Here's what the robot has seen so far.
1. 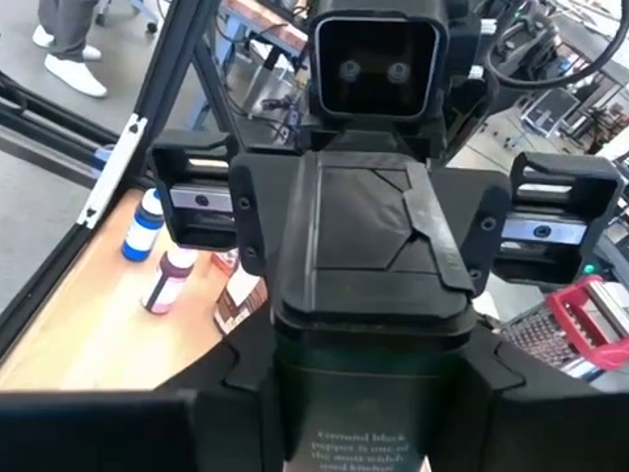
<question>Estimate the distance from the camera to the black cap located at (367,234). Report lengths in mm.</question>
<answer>78</answer>
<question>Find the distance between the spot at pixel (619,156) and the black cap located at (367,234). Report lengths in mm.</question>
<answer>5053</answer>
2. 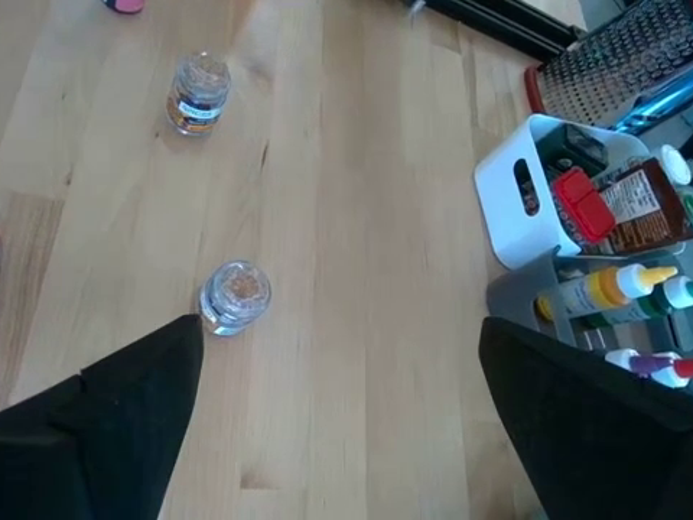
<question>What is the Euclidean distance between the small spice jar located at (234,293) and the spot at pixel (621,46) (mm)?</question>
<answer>528</answer>
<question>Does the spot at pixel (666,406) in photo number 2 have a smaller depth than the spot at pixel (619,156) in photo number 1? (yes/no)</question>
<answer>Yes.</answer>
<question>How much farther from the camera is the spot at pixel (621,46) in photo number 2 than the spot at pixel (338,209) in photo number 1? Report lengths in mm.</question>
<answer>465</answer>
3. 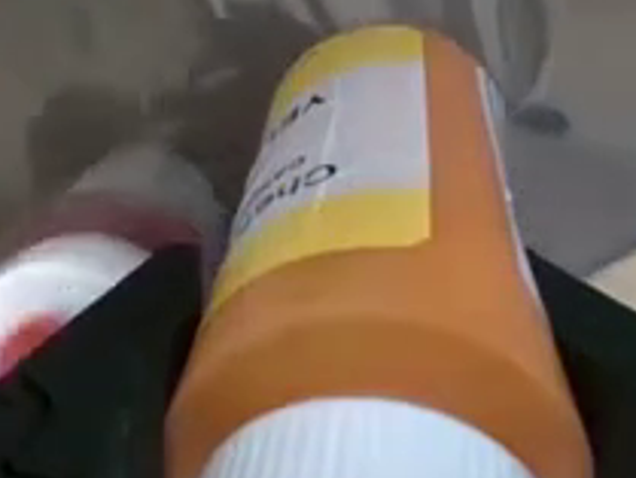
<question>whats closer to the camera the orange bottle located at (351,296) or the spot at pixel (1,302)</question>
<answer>orange bottle located at (351,296)</answer>
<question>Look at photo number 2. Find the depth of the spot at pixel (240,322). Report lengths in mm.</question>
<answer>290</answer>
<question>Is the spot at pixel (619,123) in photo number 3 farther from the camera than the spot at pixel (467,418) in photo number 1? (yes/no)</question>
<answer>Yes.</answer>
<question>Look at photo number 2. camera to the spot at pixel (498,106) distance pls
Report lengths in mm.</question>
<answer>587</answer>
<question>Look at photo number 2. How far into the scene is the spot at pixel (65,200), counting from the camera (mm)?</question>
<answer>300</answer>
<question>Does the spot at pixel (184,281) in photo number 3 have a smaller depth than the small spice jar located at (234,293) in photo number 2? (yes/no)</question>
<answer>Yes.</answer>
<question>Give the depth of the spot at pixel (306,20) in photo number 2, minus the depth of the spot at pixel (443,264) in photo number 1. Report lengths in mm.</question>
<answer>402</answer>
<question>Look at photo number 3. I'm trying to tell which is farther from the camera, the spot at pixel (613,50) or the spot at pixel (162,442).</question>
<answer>spot at pixel (613,50)</answer>
